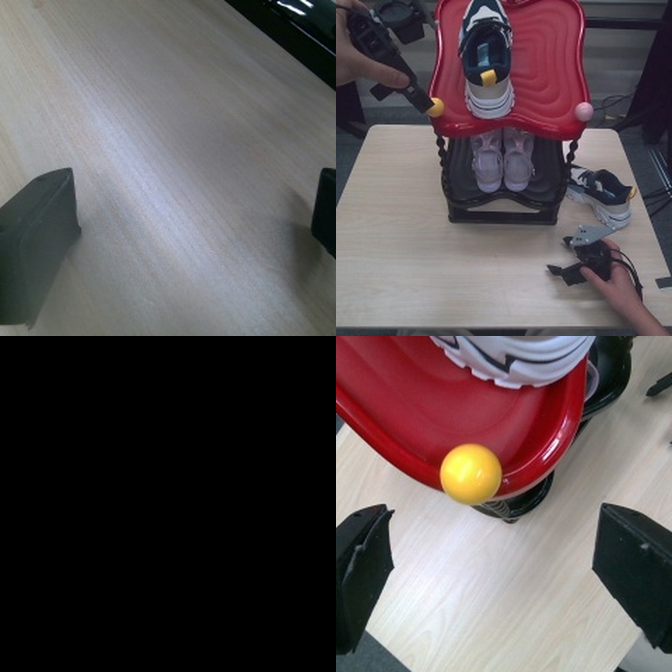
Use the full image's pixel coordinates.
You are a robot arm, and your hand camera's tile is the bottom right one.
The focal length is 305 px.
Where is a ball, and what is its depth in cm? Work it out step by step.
Location: (471, 472)
Opposite edges: (471, 444), (471, 506)
Apparent size = 506 - 444 = 62 px
Real size ≈ 3.1 cm
Distance from the camera = focal length · real size / apparent size = 305 · 3.1 / 62 = 15.2 cm
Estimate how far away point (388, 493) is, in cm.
52.7
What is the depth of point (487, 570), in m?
0.49
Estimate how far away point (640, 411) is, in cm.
46.2
